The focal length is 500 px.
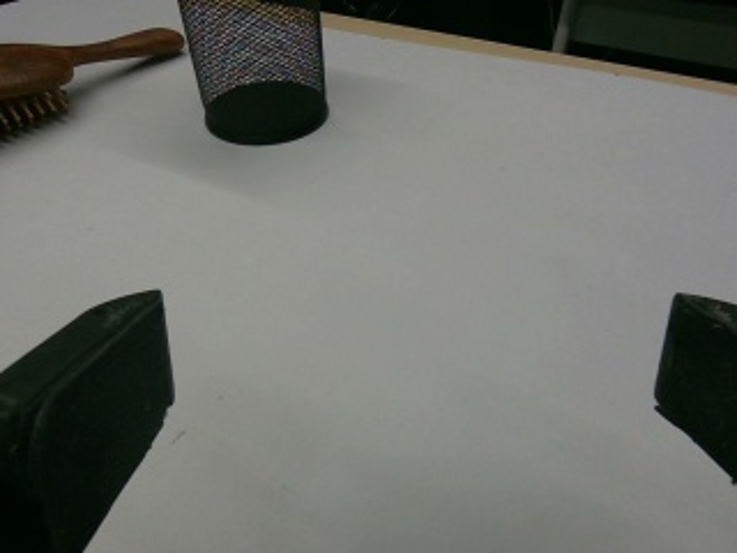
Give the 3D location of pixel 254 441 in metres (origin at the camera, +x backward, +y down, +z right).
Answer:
(-0.171, 0.056, -0.039)

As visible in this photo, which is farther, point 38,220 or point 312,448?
point 38,220

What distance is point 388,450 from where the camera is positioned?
0.169m

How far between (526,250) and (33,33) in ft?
1.638

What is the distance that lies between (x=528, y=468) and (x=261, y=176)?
0.208 meters

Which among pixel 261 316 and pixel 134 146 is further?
pixel 134 146

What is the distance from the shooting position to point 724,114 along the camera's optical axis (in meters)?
0.337

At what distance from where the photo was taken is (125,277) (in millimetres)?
229

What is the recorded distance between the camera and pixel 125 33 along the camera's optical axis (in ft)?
1.533

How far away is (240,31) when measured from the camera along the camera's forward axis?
0.268m

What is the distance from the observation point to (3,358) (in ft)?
0.647

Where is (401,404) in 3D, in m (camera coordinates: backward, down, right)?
(-0.181, 0.046, 0.012)

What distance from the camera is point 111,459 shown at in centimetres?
7.3

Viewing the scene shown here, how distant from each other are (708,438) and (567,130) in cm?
28.7

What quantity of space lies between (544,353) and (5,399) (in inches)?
7.05

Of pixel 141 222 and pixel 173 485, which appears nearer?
pixel 173 485

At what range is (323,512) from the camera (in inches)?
6.07
